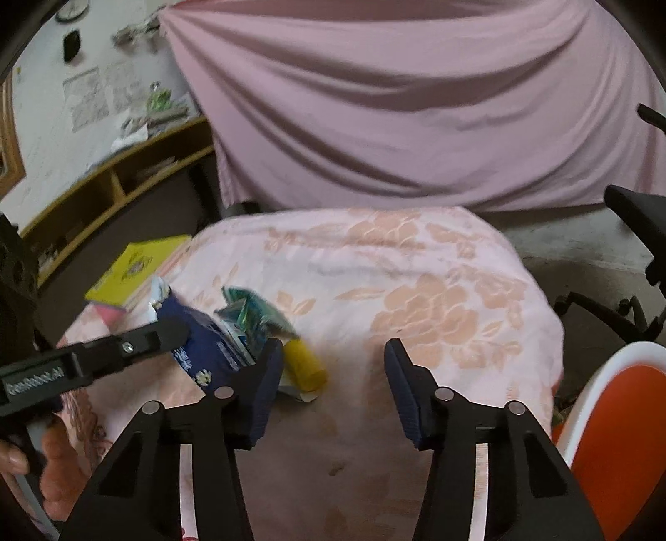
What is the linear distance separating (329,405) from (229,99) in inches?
39.73

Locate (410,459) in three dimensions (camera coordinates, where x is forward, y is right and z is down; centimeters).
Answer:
(8.6, 3.5, 7.8)

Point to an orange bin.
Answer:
(620, 416)

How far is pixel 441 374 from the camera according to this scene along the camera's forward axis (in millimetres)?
112

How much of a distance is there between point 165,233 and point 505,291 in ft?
4.27

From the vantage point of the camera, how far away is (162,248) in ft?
1.02

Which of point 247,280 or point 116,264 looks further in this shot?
point 116,264

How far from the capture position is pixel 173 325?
125 mm

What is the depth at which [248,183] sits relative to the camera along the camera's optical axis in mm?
932

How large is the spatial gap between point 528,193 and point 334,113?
68.1 cm

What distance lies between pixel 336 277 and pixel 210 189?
125.6 centimetres

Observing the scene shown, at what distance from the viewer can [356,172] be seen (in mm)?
786

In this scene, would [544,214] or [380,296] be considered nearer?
[380,296]

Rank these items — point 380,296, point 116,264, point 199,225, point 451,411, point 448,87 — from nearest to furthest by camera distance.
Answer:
point 451,411 → point 380,296 → point 116,264 → point 448,87 → point 199,225

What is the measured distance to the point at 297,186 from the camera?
885mm

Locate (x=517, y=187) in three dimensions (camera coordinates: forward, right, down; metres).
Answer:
(0.602, 0.584, -0.281)

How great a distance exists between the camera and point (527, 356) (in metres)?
0.11

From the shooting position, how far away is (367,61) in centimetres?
54.2
